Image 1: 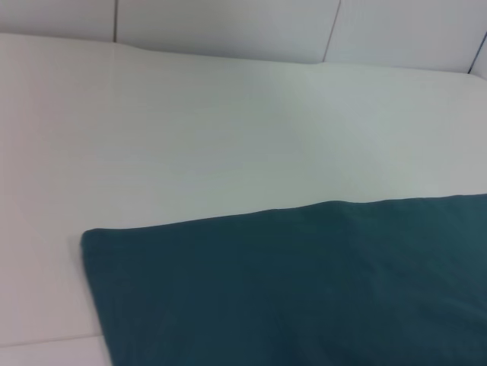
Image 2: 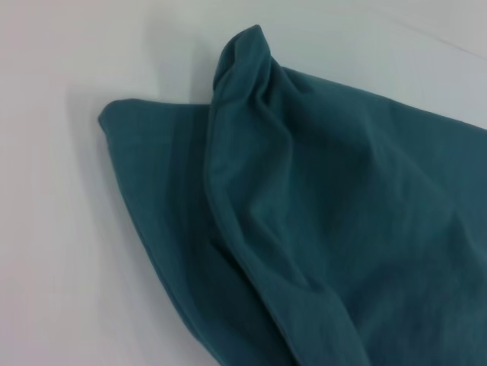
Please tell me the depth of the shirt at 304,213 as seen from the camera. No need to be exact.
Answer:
24 centimeters
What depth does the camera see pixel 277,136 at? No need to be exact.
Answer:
25 centimeters
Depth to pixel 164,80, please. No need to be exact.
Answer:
24 centimeters
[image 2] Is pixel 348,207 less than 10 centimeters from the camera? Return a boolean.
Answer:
false
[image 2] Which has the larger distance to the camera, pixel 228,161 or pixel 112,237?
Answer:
pixel 228,161
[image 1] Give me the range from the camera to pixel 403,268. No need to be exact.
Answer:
41 centimeters
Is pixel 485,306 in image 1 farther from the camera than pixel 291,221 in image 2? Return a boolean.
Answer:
true
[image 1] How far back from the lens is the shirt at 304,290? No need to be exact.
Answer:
37 centimeters
